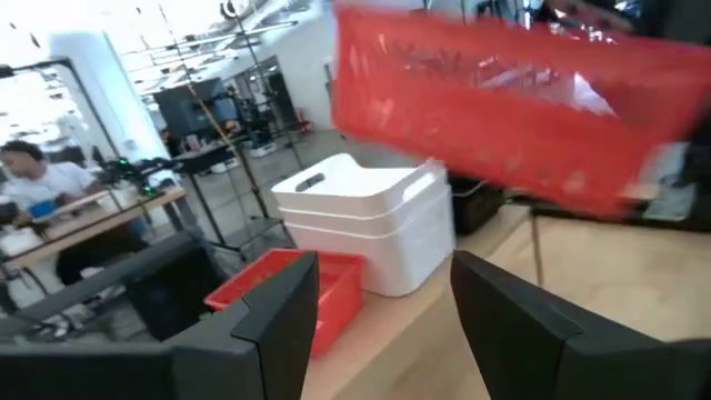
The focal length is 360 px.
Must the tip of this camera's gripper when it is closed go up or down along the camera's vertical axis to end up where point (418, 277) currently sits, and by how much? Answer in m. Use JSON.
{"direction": "down", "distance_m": 0.064}

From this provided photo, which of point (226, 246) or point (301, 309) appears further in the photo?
point (226, 246)

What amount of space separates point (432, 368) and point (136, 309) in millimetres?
2387

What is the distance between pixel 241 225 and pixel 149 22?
2570 mm

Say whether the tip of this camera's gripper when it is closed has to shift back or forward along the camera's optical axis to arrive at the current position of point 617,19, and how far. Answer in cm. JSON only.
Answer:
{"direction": "forward", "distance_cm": 9.2}

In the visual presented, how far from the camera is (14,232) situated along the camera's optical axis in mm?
2293

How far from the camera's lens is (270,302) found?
71 mm

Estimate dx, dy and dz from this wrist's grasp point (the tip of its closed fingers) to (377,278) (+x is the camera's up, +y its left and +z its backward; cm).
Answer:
(-6.6, -1.1, -29.6)

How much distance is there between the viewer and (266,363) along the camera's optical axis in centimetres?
6.0

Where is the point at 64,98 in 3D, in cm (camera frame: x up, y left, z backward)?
(85.7, 239.7, -290.1)

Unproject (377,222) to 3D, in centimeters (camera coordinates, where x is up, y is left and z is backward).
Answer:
(-2.0, -1.9, -36.7)

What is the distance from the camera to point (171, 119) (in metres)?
2.97

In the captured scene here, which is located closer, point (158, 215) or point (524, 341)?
point (524, 341)

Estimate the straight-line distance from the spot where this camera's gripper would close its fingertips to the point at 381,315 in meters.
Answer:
0.29

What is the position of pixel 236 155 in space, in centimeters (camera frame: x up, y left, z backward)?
(45.6, 115.5, -339.1)

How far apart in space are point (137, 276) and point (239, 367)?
8.767ft

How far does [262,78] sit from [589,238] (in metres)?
5.22

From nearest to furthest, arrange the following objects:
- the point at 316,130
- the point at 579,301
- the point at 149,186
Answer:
the point at 579,301 → the point at 149,186 → the point at 316,130

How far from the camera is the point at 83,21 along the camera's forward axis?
347.2 centimetres

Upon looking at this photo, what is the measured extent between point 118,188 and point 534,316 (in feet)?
10.93

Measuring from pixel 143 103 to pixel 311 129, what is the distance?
8.705 feet

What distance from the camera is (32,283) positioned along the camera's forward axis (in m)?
2.62

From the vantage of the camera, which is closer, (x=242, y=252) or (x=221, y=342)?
(x=221, y=342)

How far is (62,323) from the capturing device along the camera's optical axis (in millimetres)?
2530

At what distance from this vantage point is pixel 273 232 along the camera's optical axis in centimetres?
362.9

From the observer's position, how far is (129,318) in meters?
2.79

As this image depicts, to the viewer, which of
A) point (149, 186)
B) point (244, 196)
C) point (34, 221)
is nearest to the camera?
point (34, 221)
